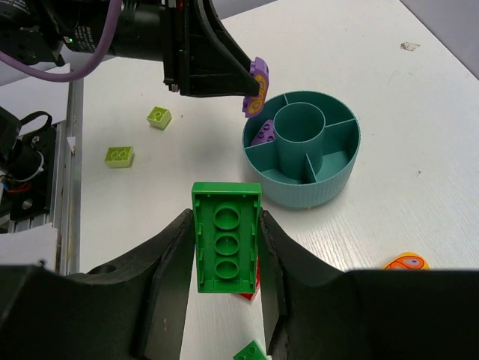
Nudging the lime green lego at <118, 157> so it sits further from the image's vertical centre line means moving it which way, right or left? left
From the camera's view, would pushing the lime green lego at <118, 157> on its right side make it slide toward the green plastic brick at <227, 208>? no
